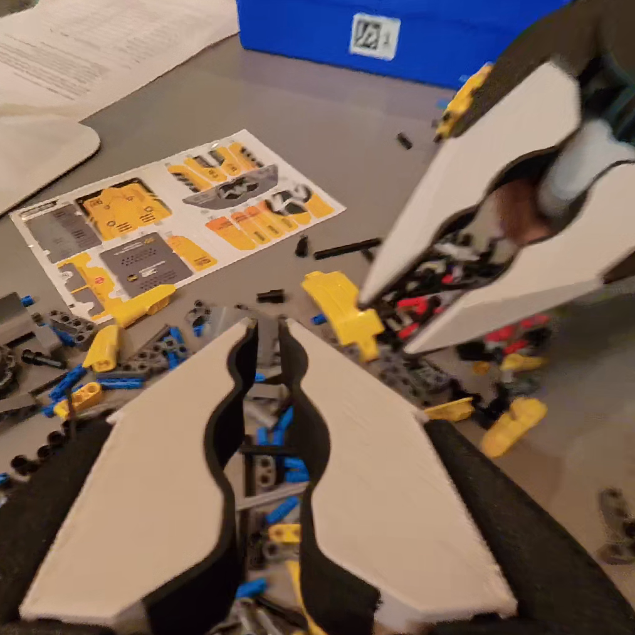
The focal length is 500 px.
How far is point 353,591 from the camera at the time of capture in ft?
0.212

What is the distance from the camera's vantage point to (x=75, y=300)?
288 mm

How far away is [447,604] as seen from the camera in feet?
0.205

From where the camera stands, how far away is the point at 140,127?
42.4 centimetres

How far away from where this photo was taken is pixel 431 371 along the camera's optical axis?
265 millimetres

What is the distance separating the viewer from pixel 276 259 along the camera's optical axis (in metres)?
0.327

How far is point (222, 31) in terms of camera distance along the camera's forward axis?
1.806ft

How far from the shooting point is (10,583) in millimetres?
59

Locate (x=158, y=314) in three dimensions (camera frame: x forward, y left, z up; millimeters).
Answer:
(287, 95, -1)

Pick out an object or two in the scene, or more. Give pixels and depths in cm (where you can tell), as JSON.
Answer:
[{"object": "curved yellow panel", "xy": [341, 304]}, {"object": "sticker sheet", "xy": [178, 223], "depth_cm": 34.3}]
